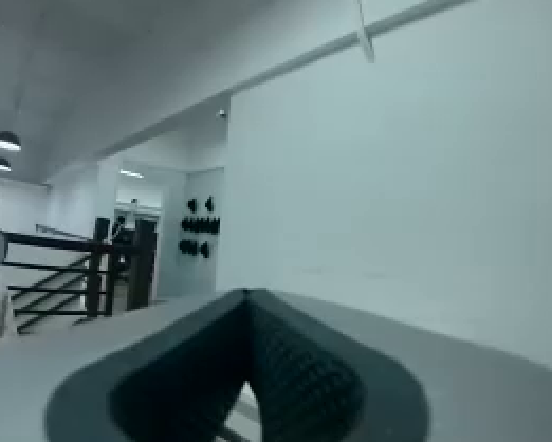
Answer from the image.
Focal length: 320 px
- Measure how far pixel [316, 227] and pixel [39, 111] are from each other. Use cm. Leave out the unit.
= 680.5
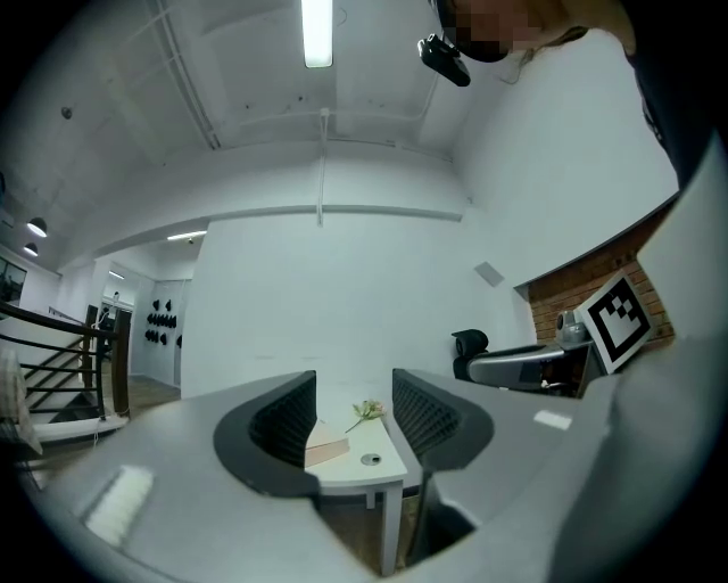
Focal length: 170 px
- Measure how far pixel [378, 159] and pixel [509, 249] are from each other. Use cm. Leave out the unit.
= 146.1
